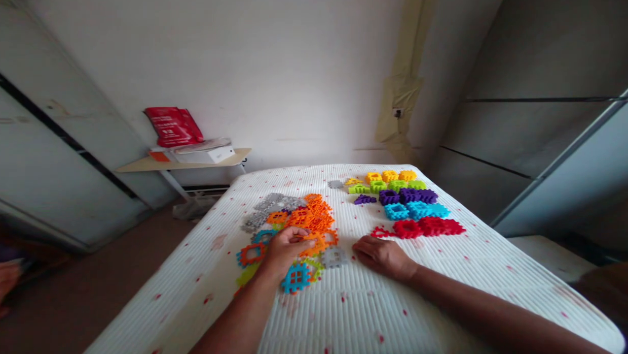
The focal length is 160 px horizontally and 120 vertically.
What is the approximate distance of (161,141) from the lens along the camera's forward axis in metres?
1.254

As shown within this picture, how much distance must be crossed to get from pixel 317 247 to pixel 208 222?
0.370m

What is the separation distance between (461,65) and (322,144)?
105.4 cm

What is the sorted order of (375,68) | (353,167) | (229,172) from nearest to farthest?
(353,167) < (375,68) < (229,172)

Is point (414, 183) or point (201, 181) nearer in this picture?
point (414, 183)

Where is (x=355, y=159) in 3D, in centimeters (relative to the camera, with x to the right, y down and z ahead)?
(39.2, -22.0, 144.1)

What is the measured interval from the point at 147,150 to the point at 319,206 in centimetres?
155.4

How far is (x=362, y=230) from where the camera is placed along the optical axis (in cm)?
42.2

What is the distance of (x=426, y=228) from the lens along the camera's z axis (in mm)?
364

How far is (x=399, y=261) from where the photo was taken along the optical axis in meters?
0.292

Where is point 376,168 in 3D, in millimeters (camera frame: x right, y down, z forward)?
(298, -52, 725)

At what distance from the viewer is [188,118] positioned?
48.56 inches

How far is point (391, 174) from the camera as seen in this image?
60.8 centimetres

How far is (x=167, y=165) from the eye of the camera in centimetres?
133.4

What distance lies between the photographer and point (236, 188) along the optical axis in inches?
26.83

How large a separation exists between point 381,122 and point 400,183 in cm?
94.3

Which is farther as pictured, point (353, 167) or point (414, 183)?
point (353, 167)

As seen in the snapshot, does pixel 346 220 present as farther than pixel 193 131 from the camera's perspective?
No

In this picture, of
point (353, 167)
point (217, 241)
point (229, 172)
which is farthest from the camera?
point (229, 172)

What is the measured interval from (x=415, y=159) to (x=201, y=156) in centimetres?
171.1

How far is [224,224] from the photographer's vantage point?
50.0 cm

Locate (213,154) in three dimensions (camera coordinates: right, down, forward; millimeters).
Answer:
(-661, -205, 1132)

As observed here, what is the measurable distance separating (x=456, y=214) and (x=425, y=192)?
4.27 inches
